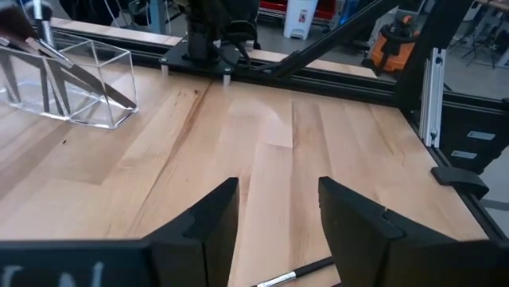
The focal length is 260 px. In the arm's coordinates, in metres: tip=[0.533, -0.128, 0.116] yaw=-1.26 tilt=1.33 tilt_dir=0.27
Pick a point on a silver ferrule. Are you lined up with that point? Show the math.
Silver ferrule: pixel (40, 45)
Where the gripper would land if it went straight down: below the image
Gap right in the image ≈ -0.223 m
Gap up in the image ≈ 0.181 m
Image right, in the arm's axes = (cos(yaw), sin(yaw)) = (cos(-1.26), sin(-1.26)) = (0.306, -0.952)
Image up, in the arm's axes = (-sin(yaw), cos(yaw)) = (0.952, 0.306)
Move = gap right × image right + gap up × image up = -0.223 × (0.306, -0.952) + 0.181 × (0.952, 0.306) = (0.104, 0.268) m
New position = tip + move = (0.533, -0.128) + (0.104, 0.268) = (0.637, 0.140) m
Distance to move = √(0.104² + 0.268²) = 0.287 m
Lined up (within 0.02 m)? 0.287 ≥ 0.02, so no
